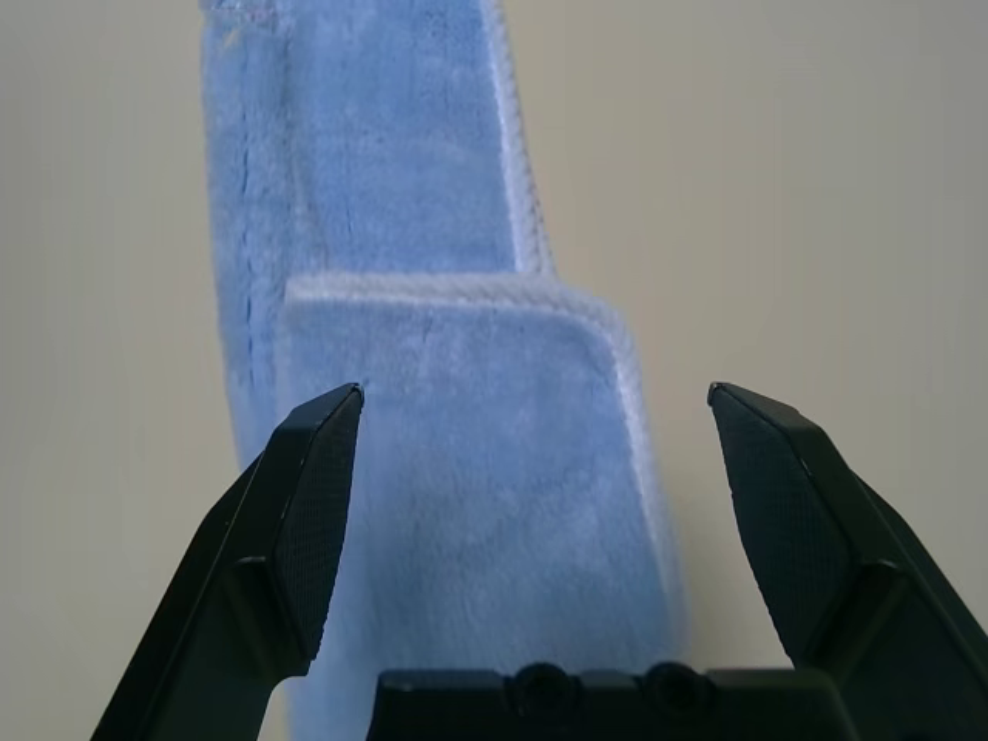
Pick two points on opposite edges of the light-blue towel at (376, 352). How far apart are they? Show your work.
Actual span ≈ 13.5 cm
Edge pixels: (227, 381), (605, 308)
Span in pixels = √((605 - 227)² + (381 - 308)²) = 385 px
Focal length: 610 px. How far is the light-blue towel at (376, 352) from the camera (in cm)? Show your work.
Distance = focal length · actual span / span in pixels = 610 · 13.5 / 385 = 21.4 cm
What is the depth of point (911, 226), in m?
0.24
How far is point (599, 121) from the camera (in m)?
0.23
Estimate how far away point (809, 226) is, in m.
0.24
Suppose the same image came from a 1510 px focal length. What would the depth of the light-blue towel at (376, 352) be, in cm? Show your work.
Distance = focal length · actual span / span in pixels = 1510 · 13.5 / 385 = 52.9 cm
